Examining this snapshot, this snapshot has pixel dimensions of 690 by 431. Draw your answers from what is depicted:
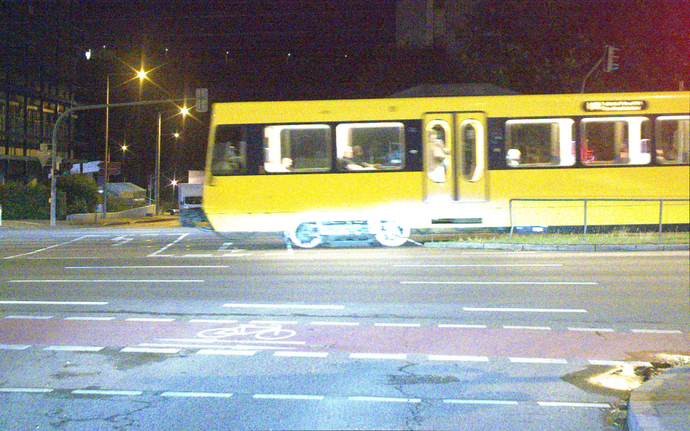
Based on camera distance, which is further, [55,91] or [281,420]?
[55,91]

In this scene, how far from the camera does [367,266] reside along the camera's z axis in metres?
22.5

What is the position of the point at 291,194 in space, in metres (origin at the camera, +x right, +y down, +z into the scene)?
(-1.19, -0.37, 28.36)

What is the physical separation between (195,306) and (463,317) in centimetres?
345

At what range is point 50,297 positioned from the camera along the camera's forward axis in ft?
55.6

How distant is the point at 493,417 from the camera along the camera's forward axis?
27.6 feet

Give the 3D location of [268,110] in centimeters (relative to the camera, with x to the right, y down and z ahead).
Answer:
(-170, -231, 2839)

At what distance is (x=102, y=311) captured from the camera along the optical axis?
49.8ft

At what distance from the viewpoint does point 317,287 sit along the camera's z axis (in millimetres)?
18555

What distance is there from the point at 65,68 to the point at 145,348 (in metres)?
69.0

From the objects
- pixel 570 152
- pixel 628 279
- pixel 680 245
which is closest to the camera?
pixel 628 279

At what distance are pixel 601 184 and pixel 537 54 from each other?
26.2 metres

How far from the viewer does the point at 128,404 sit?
343 inches

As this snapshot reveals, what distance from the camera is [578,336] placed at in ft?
43.2

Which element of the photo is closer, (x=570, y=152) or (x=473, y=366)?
(x=473, y=366)

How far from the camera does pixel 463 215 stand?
28.1 m

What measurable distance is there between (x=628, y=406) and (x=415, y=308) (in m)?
6.91

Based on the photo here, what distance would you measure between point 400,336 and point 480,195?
15351mm

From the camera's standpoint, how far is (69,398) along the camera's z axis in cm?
889

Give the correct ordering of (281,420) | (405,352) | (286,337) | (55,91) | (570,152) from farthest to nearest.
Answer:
1. (55,91)
2. (570,152)
3. (286,337)
4. (405,352)
5. (281,420)

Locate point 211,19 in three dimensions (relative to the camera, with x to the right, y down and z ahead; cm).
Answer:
(-315, -458, 2961)

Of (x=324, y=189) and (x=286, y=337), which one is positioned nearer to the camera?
(x=286, y=337)

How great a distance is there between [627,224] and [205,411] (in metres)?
20.5
